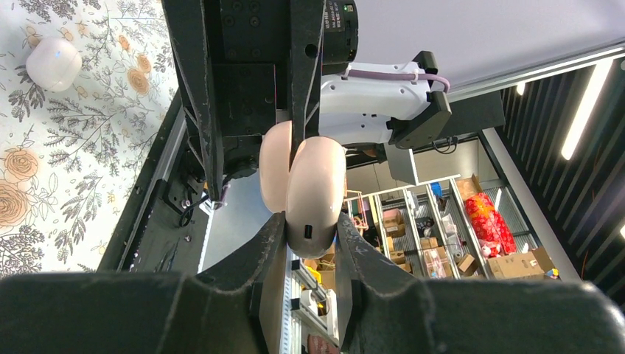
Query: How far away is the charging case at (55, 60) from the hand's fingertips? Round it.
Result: approx 35cm
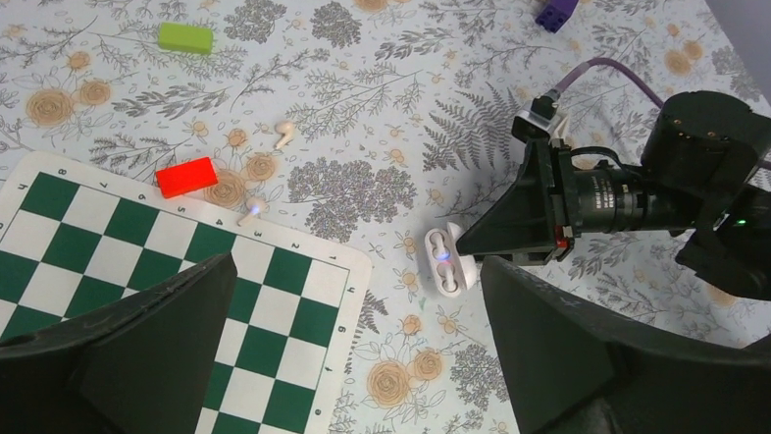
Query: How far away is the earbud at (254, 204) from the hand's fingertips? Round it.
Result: approx 27cm
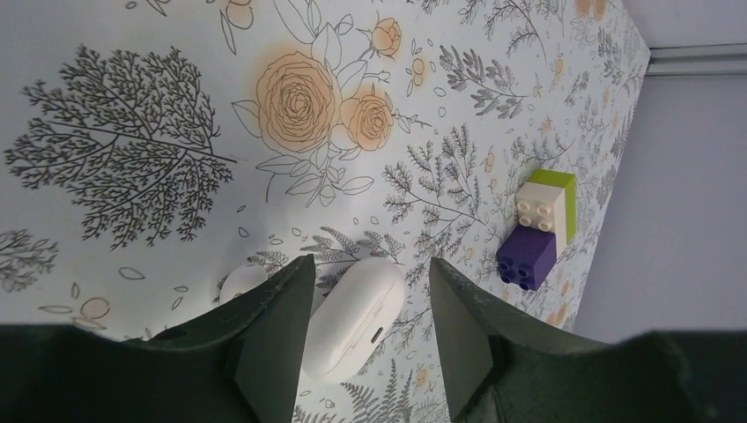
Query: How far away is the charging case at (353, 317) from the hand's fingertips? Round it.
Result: approx 4cm
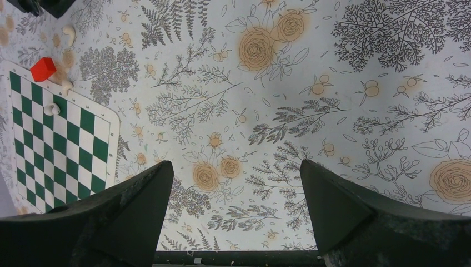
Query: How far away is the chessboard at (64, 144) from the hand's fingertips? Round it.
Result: approx 44cm
